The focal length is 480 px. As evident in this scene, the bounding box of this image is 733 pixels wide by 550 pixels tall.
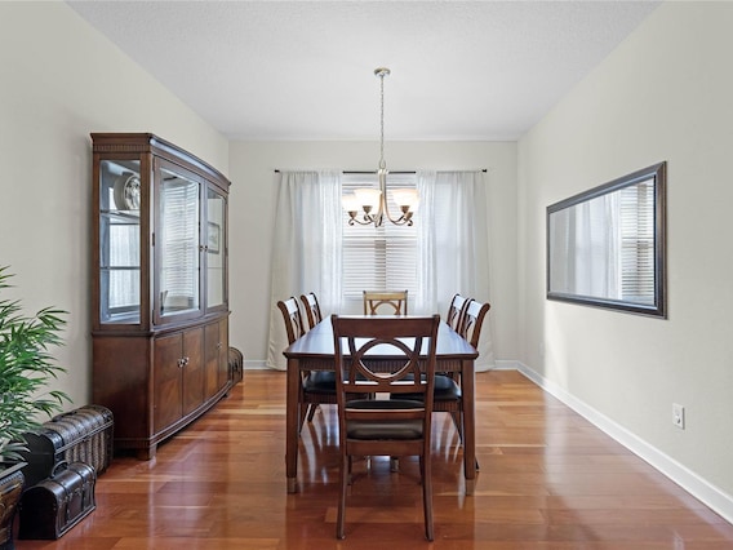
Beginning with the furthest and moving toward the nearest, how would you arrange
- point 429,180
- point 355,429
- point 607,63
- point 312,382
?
point 429,180 > point 607,63 > point 312,382 > point 355,429

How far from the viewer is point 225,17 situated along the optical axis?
9.49 ft

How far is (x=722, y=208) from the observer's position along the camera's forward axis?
221 cm

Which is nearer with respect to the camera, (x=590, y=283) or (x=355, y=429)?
(x=355, y=429)

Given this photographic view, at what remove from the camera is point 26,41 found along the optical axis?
2.53 metres

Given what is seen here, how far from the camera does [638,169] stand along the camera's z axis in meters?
2.95

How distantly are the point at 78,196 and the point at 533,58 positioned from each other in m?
3.12

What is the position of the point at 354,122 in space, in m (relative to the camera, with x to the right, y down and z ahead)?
(-0.12, -1.52, 4.78)

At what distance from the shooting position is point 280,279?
5381mm

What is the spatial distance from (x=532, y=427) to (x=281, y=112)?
3.48m

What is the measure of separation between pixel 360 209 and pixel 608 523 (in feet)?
7.97

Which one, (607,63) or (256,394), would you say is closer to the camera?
(607,63)

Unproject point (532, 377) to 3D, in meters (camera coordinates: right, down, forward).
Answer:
(1.72, 1.06, 4.91)

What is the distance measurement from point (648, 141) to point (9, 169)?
11.4 ft

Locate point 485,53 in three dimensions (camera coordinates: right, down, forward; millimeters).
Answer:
(823, -1522, 3277)

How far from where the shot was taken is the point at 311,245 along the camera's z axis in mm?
5392

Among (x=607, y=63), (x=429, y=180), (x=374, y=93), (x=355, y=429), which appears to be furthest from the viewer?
(x=429, y=180)

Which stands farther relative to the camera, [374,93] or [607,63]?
[374,93]

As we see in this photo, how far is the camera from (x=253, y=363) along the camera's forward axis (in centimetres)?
549

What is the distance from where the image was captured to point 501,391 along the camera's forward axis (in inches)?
175

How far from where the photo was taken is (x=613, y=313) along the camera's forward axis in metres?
3.26

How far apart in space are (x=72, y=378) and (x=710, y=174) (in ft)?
11.8

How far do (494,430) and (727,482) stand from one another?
1.45 metres
